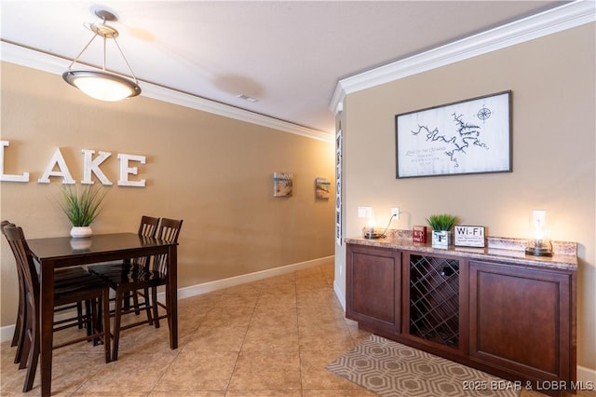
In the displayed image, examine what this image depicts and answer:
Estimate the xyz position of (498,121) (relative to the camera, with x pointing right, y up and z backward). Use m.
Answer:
(1.55, 0.59, -2.15)

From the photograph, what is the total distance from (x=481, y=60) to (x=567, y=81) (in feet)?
1.92

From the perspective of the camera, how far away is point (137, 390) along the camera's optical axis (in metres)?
1.81

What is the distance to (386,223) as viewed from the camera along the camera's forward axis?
277 centimetres

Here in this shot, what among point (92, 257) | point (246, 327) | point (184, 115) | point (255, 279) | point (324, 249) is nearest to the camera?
point (92, 257)

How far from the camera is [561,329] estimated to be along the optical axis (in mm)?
1667

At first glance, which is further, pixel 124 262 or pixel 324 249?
pixel 324 249

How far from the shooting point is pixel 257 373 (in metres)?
2.00

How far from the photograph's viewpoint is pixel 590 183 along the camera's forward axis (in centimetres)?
184

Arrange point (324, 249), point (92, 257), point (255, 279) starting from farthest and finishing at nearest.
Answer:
point (324, 249), point (255, 279), point (92, 257)

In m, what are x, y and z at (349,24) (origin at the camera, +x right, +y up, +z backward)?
(0.38, 1.28, -2.06)

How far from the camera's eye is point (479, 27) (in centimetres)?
210

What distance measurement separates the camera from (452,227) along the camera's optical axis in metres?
2.34

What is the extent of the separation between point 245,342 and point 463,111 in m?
2.69

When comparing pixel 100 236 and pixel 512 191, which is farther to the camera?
pixel 100 236

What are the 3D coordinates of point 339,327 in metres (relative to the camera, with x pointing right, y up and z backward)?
(0.40, -1.25, -2.71)

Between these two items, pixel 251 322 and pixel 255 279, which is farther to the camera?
pixel 255 279

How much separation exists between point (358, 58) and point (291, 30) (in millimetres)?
745

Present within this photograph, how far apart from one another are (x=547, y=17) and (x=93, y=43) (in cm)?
349

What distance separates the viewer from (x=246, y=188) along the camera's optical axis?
164 inches

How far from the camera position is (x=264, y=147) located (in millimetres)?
4383

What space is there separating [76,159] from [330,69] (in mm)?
2657

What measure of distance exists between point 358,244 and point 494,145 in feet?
4.38
